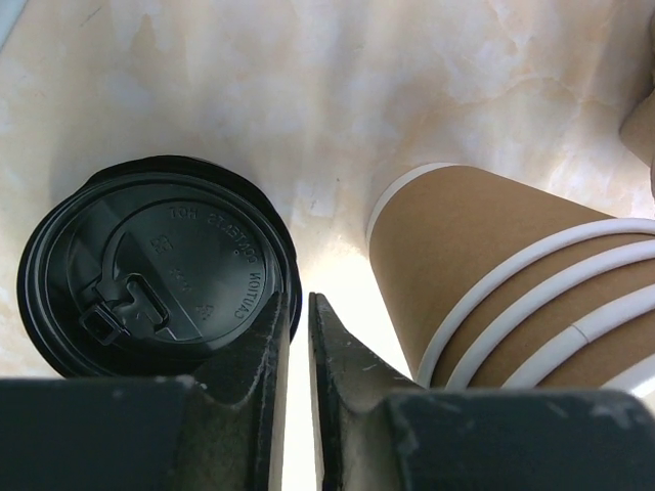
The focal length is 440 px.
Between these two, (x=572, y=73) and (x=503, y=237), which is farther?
(x=572, y=73)

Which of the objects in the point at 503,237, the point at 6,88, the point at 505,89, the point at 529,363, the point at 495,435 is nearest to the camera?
the point at 495,435

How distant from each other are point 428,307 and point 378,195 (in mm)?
75

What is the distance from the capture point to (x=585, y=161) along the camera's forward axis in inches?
8.10

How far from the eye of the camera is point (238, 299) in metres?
0.166

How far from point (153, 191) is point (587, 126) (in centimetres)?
18.2

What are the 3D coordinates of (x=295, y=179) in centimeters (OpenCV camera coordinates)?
(-1.3, -2.7, 18.0)

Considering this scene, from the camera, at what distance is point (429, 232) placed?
0.147m

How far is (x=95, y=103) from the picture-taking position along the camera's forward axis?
150mm

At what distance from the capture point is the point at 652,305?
82 mm

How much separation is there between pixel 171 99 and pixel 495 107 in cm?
12.8

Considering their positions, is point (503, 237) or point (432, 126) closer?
point (503, 237)

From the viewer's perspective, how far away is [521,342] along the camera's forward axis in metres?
0.092

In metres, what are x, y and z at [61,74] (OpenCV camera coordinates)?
(-0.091, -0.059, 0.144)

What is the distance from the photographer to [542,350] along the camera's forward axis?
3.36 inches

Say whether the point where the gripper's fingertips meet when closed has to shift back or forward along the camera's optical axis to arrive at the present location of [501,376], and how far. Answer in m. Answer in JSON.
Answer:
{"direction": "back", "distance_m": 0.057}

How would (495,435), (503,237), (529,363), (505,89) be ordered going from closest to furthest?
(495,435) → (529,363) → (503,237) → (505,89)

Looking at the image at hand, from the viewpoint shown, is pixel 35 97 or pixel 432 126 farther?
pixel 432 126

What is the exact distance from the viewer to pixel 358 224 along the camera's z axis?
19.6 centimetres

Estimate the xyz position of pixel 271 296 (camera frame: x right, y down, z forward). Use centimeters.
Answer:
(-2.0, 1.8, 15.5)

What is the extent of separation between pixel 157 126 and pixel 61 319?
0.076 metres

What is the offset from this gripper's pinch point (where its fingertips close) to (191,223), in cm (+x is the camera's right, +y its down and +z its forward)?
(-3.7, -2.7, 0.0)

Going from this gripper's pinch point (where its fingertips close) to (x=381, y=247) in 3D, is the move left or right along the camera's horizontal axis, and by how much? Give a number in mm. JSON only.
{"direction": "right", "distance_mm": 31}

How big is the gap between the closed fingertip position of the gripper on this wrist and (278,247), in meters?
0.022

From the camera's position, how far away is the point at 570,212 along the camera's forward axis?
123mm

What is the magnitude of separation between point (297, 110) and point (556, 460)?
6.07 inches

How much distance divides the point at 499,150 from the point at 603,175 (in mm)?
57
